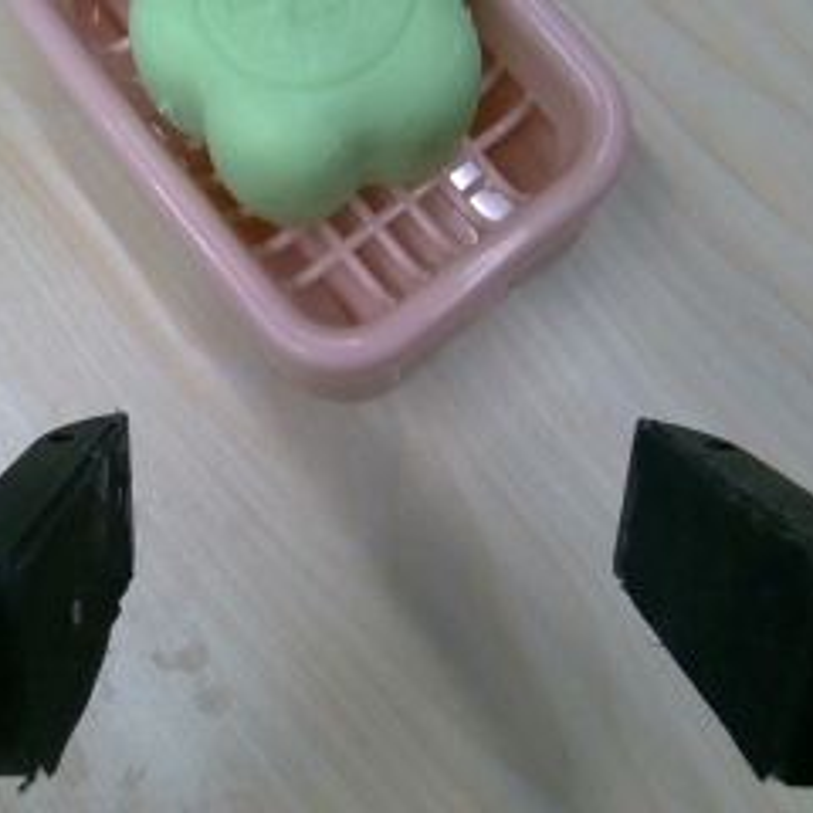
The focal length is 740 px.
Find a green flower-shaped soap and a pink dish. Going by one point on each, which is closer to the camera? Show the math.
Green flower-shaped soap: pixel (323, 89), depth ≈ 12.3 cm
Pink dish: pixel (357, 289), depth ≈ 16.1 cm
Depths: 12.3 < 16.1
Answer: green flower-shaped soap
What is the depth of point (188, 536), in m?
0.17
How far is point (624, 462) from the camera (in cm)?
16.3
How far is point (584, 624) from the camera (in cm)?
16.0
